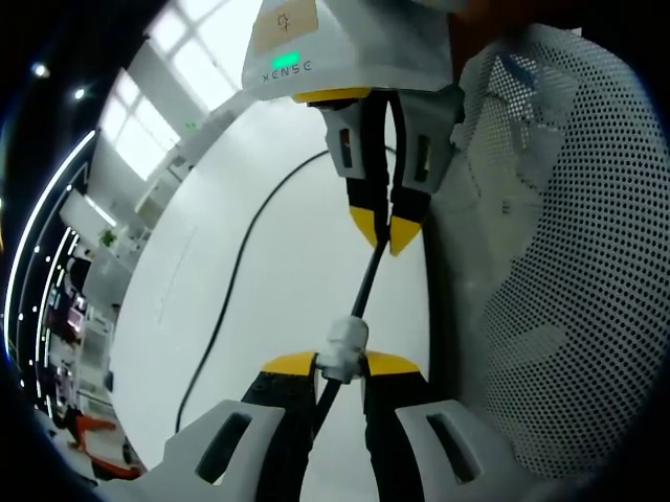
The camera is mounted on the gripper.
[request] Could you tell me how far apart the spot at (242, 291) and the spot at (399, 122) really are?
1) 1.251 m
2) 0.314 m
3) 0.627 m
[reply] 2)
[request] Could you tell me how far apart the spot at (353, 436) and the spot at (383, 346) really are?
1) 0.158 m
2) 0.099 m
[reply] 2)
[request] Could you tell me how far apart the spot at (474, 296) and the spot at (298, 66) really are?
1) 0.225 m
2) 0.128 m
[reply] 1)
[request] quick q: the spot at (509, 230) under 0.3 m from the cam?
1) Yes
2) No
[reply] 1)
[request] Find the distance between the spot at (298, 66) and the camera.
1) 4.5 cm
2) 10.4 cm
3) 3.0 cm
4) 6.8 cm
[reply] 1)
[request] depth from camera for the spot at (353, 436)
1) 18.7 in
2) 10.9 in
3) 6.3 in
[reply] 3)
